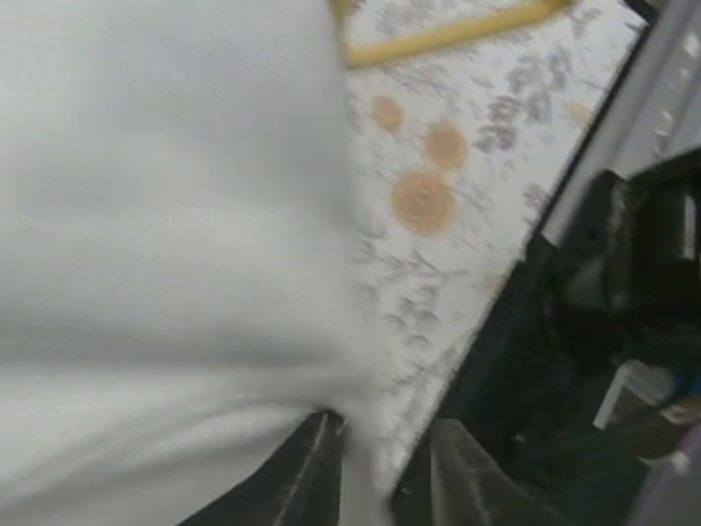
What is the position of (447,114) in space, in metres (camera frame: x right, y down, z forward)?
(0.059, -0.088, 0.474)

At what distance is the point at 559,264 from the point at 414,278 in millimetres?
90

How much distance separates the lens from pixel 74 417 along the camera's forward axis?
4.76 inches

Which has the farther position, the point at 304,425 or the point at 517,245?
the point at 517,245

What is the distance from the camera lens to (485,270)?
1.472 feet

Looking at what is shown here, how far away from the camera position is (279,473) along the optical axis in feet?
0.356

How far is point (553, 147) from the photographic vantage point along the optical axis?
1.618ft

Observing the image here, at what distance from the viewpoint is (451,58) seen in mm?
488

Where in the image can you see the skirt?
[70, 215]

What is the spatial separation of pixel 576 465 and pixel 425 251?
14.8cm

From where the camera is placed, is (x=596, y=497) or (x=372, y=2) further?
(x=372, y=2)

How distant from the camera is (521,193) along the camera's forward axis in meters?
0.474

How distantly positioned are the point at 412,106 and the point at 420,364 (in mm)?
154

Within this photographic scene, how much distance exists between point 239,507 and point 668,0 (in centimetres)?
58.2

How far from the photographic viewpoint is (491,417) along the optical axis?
1.362ft

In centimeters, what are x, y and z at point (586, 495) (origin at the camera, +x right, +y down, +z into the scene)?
(13.4, 13.1, 42.5)

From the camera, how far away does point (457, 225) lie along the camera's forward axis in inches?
17.80
